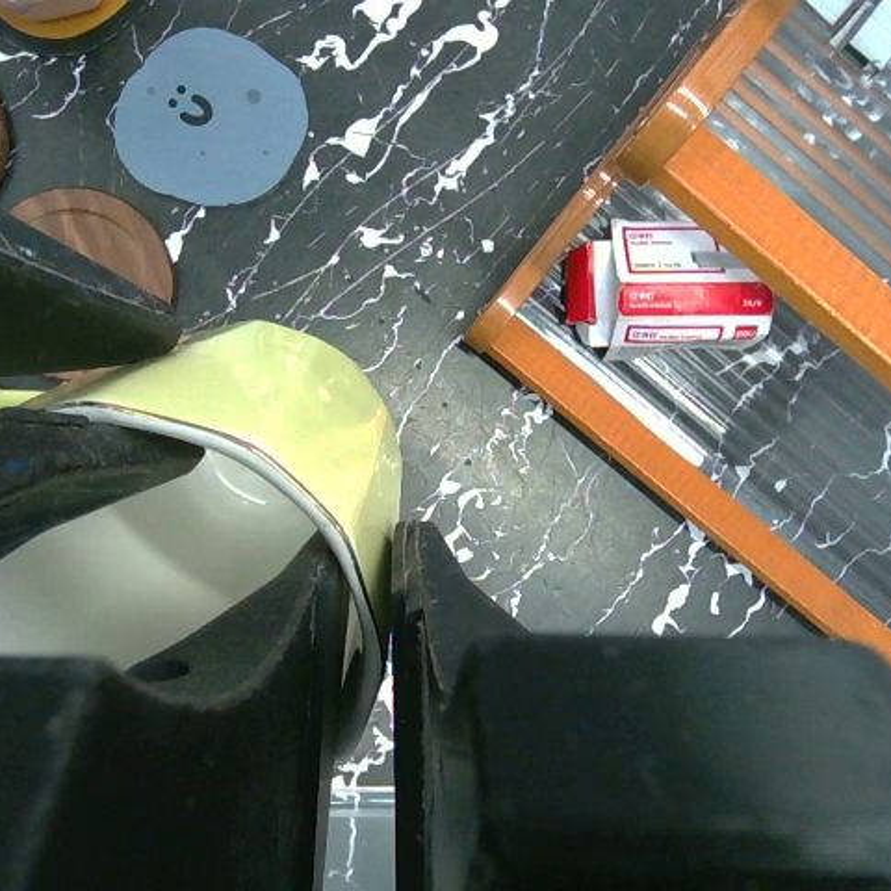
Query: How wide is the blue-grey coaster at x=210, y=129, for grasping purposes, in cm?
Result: 8.4cm
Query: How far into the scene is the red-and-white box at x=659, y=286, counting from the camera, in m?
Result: 0.318m
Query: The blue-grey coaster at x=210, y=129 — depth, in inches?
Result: 13.4in
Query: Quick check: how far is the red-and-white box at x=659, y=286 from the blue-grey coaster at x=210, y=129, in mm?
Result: 219mm
